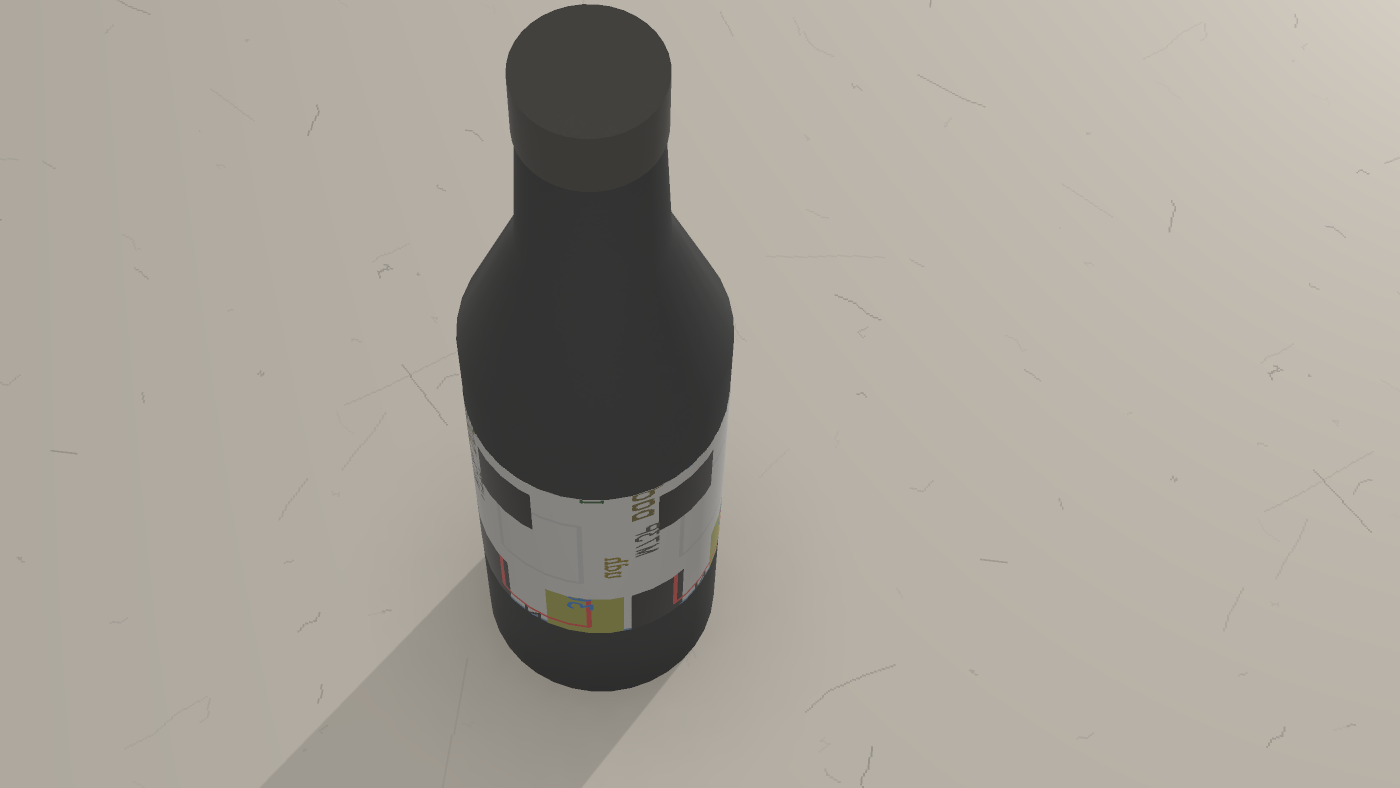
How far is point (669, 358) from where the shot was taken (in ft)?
1.560

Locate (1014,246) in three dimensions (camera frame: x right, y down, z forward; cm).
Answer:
(9.2, -4.3, 67.5)

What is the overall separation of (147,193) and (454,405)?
11.6 centimetres

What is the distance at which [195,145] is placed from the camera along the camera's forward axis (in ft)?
2.246

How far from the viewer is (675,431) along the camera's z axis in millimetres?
489

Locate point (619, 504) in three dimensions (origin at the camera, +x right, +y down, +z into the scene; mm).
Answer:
(-18, 24, 508)

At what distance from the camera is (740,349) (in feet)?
2.154

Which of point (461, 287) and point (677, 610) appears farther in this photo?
point (461, 287)

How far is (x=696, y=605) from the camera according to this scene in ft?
1.931

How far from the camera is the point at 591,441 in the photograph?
48.3cm

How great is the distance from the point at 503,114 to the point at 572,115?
0.934 ft

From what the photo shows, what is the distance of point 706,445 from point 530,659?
0.118 metres

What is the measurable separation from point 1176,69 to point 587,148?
1.124 ft

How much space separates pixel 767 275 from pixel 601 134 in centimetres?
26.1

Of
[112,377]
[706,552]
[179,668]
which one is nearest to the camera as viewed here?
[706,552]

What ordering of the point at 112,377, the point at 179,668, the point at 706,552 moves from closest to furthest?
1. the point at 706,552
2. the point at 179,668
3. the point at 112,377

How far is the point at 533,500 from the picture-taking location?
0.513m

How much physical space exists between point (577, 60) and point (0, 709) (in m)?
0.280

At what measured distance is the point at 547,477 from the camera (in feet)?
1.638

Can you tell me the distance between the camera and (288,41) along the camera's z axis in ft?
2.309

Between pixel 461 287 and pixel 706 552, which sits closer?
pixel 706 552

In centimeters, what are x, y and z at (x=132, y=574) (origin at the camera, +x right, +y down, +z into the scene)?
(-15.2, 4.8, 61.9)
